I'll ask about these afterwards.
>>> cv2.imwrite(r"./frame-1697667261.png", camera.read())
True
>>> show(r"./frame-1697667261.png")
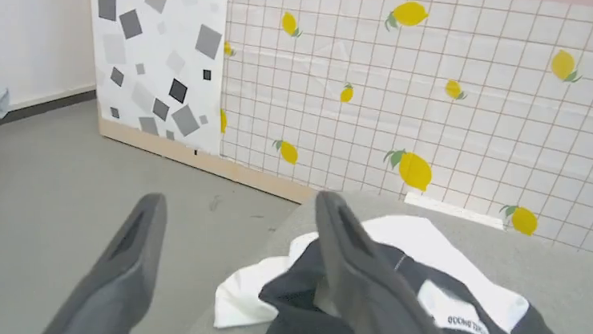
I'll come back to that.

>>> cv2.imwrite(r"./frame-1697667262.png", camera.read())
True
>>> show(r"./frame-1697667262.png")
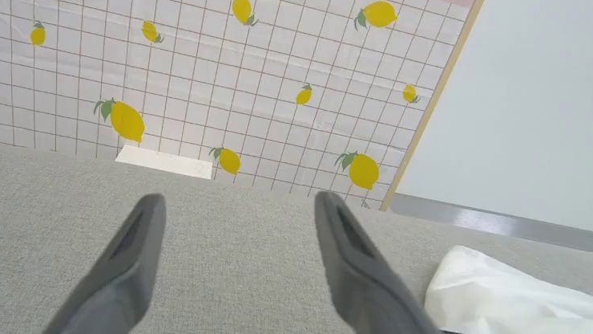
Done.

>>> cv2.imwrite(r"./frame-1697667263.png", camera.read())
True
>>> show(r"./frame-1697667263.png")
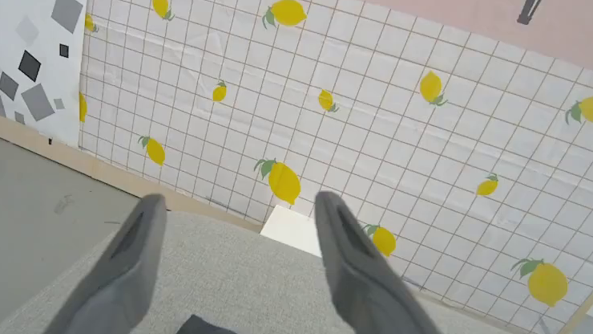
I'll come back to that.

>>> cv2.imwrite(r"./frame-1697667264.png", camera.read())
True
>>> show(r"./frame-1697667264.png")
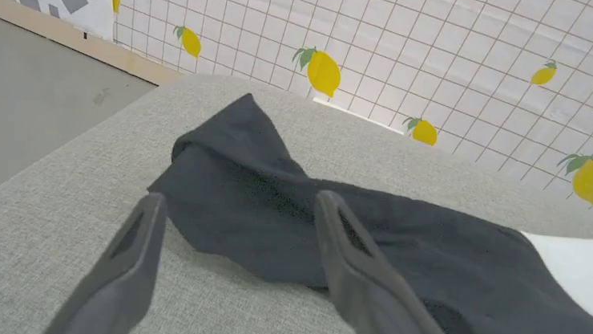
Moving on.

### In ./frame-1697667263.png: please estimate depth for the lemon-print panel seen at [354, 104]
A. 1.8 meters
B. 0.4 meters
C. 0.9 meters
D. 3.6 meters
C.

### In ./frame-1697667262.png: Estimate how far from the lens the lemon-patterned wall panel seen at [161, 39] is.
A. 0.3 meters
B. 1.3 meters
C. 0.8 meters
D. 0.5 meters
C.

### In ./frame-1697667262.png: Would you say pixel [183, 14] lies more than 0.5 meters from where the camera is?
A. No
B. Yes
B.

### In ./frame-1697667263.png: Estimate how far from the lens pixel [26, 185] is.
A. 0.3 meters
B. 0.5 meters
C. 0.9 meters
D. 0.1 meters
C.

